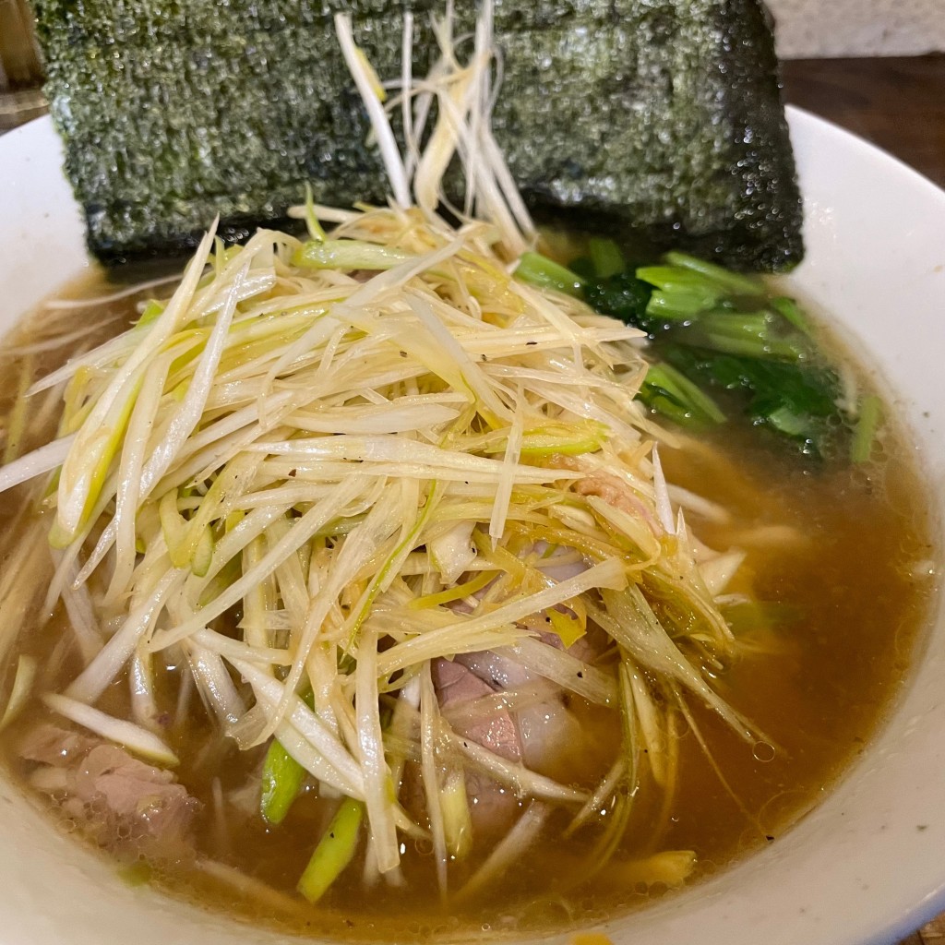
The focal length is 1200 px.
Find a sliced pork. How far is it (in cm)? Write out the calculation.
Position in the image: (112, 793)
Edge pixels: (23, 738), (191, 845)
Span in pixels = sqrt((191 - 23)**2 + (845 - 738)**2) = 199 px
Physical span ~ 3.9 cm
Distance = focal length * physical span / span in pixels = 1200 * 3.9 / 199 = 23.5 cm
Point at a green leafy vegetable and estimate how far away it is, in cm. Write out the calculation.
Position in the image: (548, 274)
Edge pixels: (519, 263), (582, 286)
Span in pixels = sqrt((582 - 519)**2 + (286 - 263)**2) = 67 px
Physical span ~ 1.8 cm
Distance = focal length * physical span / span in pixels = 1200 * 1.8 / 67 = 32.2 cm
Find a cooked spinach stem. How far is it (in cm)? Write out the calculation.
Position in the image: (717, 274)
Edge pixels: (665, 254), (764, 293)
Span in pixels = sqrt((764 - 665)**2 + (293 - 254)**2) = 106 px
Physical span ~ 2.9 cm
Distance = focal length * physical span / span in pixels = 1200 * 2.9 / 106 = 32.8 cm
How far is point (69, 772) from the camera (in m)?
0.236
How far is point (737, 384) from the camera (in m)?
0.302
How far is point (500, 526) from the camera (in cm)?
23.6
